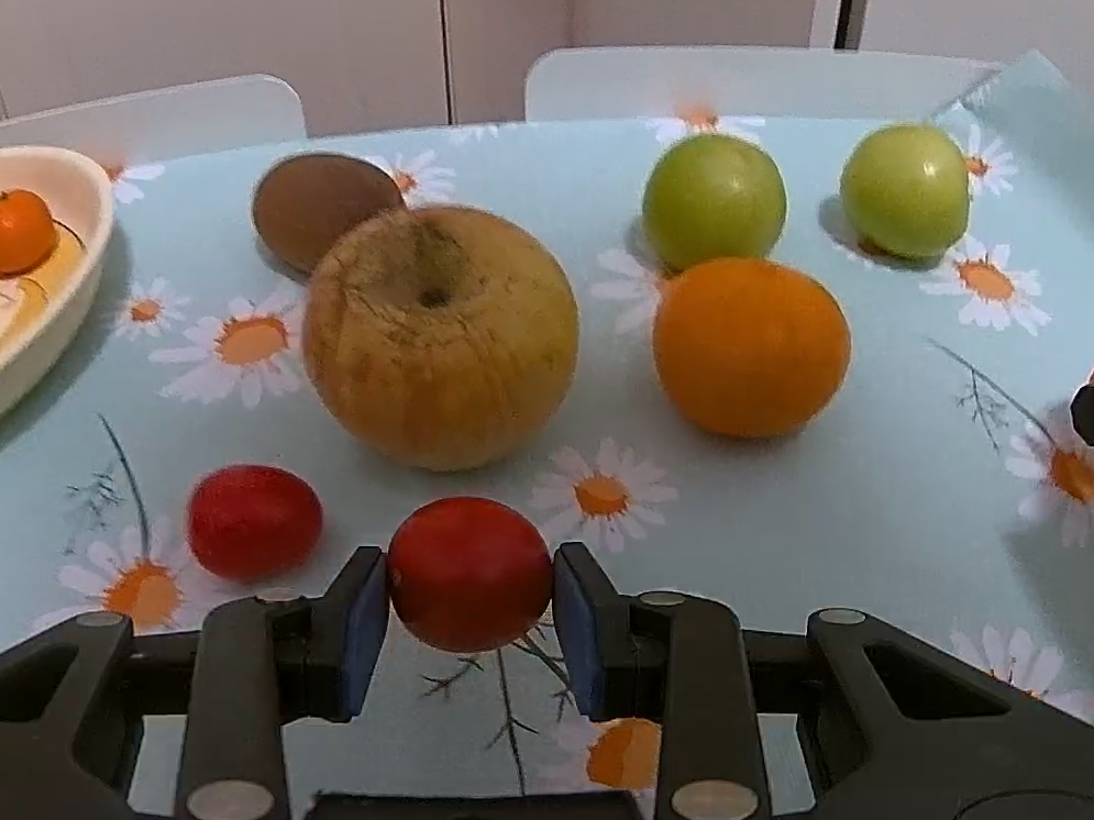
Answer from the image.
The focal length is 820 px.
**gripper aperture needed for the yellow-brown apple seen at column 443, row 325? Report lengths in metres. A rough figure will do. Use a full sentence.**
To grasp the yellow-brown apple seen at column 443, row 325, the gripper must open about 0.07 metres.

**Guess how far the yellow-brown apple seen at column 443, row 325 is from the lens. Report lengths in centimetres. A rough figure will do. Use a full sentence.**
Seen from the camera, the yellow-brown apple seen at column 443, row 325 lies at a depth of 20 centimetres.

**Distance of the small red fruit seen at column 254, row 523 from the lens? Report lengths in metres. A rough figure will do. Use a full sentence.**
The camera is separated from the small red fruit seen at column 254, row 523 by 0.20 metres.

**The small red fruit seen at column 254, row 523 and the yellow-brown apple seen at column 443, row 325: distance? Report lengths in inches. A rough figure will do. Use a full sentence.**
Taking depth into account, the small red fruit seen at column 254, row 523 and the yellow-brown apple seen at column 443, row 325 are 3 inches apart.

